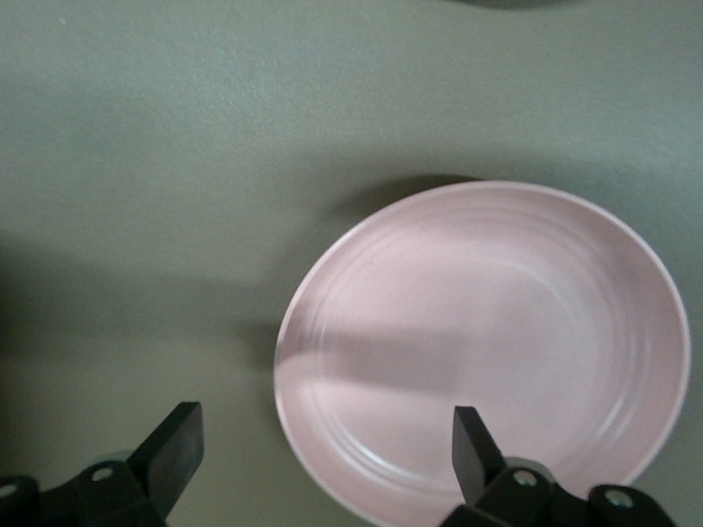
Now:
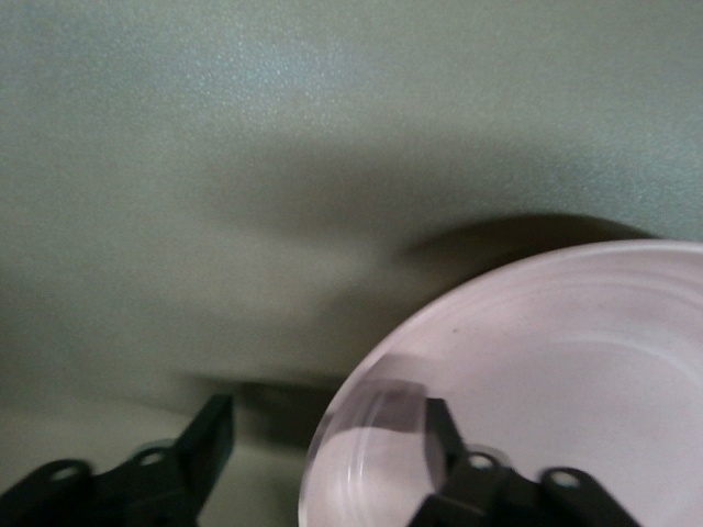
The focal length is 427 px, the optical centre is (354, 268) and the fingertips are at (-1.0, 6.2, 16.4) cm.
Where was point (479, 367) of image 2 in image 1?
[391, 289]
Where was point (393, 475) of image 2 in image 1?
[339, 378]
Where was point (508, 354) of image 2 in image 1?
[410, 277]
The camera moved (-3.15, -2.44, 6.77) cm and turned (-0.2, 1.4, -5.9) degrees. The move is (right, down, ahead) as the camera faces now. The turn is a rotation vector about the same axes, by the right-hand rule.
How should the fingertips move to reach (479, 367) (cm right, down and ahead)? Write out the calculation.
In image 1: (391, 289)
Lens distortion: small
Corrected for the turn = (391, 289) rotated by (0.2, -1.4, 5.9) degrees = (378, 291)
Parallax in x = 378 - 479 = -101 px
Pixels from centre = 378 - 354 = 24 px
Depth = (focal length * move right - pixels from centre * move ahead) / parallax = (427 * (-3.15) - 24 * 6.77) / (-101) = (-1345.05 - 162.48) / (-101) = -1507.53 / (-101) = 14.9 cm
Right of the camera = (x - centre x) * depth / focal length = (479 - 354) * 14.9 / 427 = 4.4 cm
Down from the camera = (y - centre y) * depth / focal length = (367 - 268) * 14.9 / 427 = 3.5 cm
From the fingertips = (right, down, depth) - fingertips = (4.4, 3.5, 14.9) - (-1.0, 6.2, 16.4) = (5.4, -2.7, -1.5) cm
Between the fingers? no
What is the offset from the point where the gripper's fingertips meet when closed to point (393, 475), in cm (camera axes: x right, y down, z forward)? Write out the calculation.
In image 1: (339, 378)
Lens distortion: small
Corrected for the turn = (339, 378) rotated by (0.2, -1.4, 5.9) degrees = (317, 374)
Parallax in y = 374 - 475 = -101 px
Pixels from centre = 374 - 268 = 106 px
Depth = (focal length * move down - pixels from centre * move ahead) / parallax = (427 * (-2.44) - 106 * 6.77) / (-101) = (-1041.88 - 717.62) / (-101) = -1759.5 / (-101) = 17.4 cm
Right of the camera = (x - centre x) * depth / focal length = (393 - 354) * 17.4 / 427 = 1.6 cm
Down from the camera = (y - centre y) * depth / focal length = (475 - 268) * 17.4 / 427 = 8.4 cm
From the fingertips = (right, down, depth) - fingertips = (1.6, 8.4, 17.4) - (-1.0, 6.2, 16.4) = (2.6, 2.2, 1.0) cm
Between the fingers? no
